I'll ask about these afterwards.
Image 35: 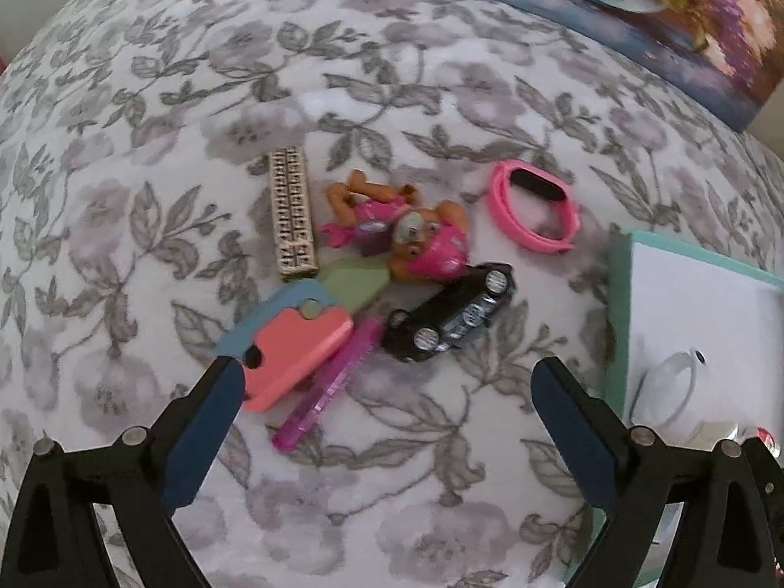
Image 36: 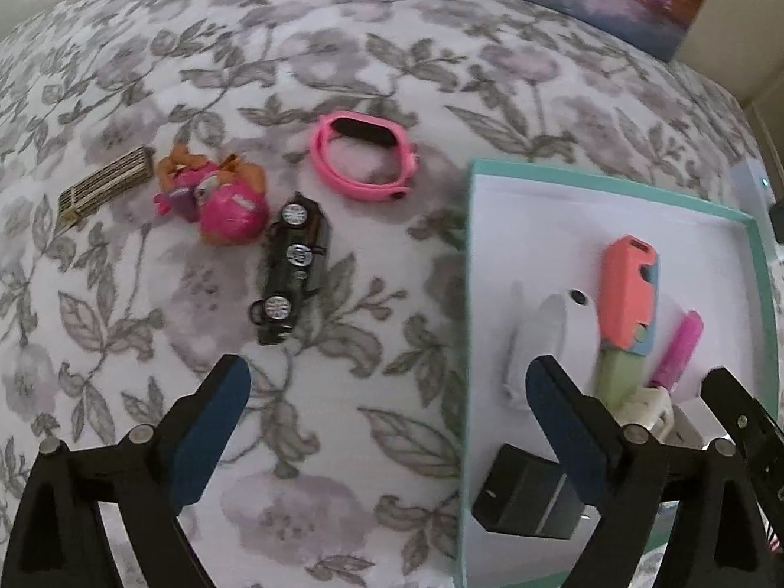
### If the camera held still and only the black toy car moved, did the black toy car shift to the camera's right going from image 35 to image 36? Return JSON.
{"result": "no"}

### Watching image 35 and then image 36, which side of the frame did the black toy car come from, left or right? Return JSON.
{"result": "right"}

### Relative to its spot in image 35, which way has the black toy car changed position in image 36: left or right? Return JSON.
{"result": "left"}

